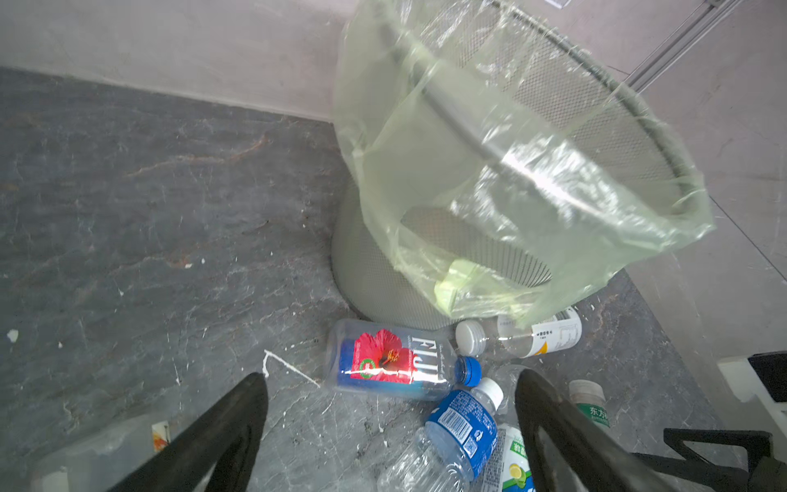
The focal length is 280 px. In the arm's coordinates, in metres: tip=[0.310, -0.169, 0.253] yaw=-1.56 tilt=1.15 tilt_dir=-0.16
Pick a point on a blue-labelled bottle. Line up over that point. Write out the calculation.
Blue-labelled bottle: at (383, 359)
Spot straight below the gripper: (310, 435)
Offset right in the image ≈ 0.053 m
Offset up in the image ≈ 0.055 m
Image right, in the arm's axes = (cos(yaw), sin(yaw)) = (cos(-1.56), sin(-1.56)) = (0.011, -1.000)
Image up, in the arm's axes = (-sin(yaw), cos(yaw)) = (1.000, 0.011)
Move = offset right * image right + offset up * image up = 0.053 * (0.011, -1.000) + 0.055 * (1.000, 0.011) = (0.056, -0.052) m
Target = tip + move = (0.310, -0.169) + (0.056, -0.052) = (0.366, -0.221) m
Distance to move = sqrt(0.056^2 + (-0.052)^2) = 0.076 m
Lined up to begin with (within 0.02 m)? 0.076 >= 0.02, so no
